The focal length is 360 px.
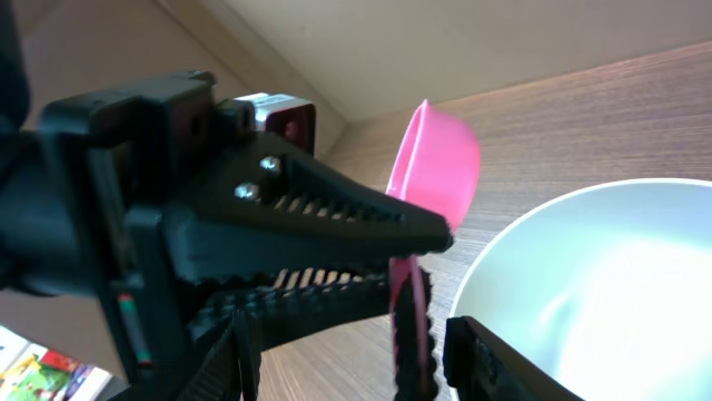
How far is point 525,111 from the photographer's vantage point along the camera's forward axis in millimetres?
465

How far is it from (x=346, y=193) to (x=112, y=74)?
0.78 meters

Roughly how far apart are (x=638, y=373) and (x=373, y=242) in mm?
189

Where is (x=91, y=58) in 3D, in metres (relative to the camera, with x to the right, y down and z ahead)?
(-0.499, -0.270, 0.684)

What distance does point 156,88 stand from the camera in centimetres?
10.9

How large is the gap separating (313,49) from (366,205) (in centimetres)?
71.3

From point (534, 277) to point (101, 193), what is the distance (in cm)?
24.4

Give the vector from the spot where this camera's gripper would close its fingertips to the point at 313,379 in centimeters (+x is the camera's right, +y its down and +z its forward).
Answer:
(-4.8, 18.8, 35.1)

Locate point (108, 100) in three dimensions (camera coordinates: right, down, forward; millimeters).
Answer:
(-64, -26, 93)

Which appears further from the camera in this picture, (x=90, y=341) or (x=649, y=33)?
(x=90, y=341)

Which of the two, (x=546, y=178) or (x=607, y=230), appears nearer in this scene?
(x=607, y=230)

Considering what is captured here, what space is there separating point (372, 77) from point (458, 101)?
0.639ft

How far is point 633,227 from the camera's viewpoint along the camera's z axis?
0.21 meters

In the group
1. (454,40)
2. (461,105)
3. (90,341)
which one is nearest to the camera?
(454,40)

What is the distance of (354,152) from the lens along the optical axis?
80.8cm

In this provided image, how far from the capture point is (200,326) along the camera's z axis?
10.8 cm

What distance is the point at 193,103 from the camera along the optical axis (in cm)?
11.2

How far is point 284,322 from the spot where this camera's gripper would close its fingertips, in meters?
0.03

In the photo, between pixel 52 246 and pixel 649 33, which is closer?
pixel 52 246

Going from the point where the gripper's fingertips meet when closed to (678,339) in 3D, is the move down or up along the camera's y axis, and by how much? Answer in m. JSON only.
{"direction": "down", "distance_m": 0.039}

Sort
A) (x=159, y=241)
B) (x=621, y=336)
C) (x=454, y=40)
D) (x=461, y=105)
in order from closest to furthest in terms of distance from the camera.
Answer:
(x=159, y=241), (x=621, y=336), (x=454, y=40), (x=461, y=105)

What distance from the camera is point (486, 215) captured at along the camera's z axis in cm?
40.2

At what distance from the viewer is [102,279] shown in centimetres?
9.9

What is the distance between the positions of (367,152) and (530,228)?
54.1 cm

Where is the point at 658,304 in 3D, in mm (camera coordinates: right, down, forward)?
(173, 59, 202)

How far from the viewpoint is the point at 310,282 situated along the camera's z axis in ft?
0.40

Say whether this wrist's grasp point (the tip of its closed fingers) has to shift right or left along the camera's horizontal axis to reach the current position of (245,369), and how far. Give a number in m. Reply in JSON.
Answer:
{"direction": "left", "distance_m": 0.026}
